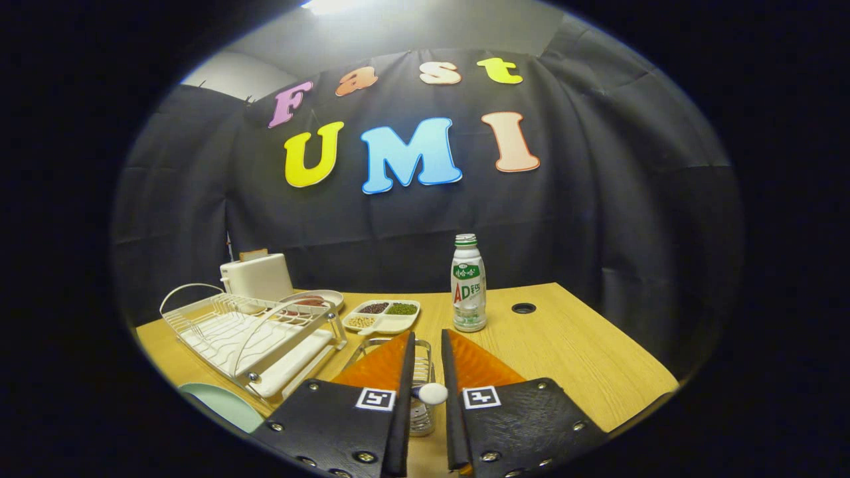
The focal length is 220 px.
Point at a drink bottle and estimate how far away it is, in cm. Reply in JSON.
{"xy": [469, 286], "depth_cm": 35.2}
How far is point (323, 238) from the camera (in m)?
0.732
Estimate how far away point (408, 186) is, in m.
0.694
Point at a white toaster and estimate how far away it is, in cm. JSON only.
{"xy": [256, 275], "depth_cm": 44.6}
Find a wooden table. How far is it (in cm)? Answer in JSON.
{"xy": [572, 352], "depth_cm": 23.6}
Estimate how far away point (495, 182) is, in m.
0.669
